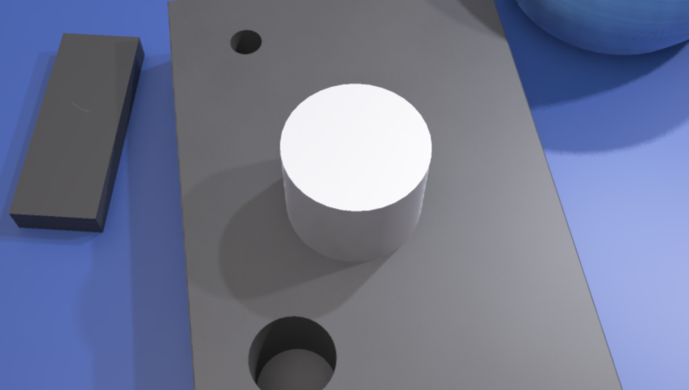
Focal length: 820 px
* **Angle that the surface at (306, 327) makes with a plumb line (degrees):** 0 deg
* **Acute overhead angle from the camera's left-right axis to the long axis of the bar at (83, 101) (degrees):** 86 deg
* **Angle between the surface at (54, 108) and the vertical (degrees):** 90 deg
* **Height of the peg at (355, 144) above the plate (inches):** 1.3 in
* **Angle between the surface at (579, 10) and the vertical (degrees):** 11 deg
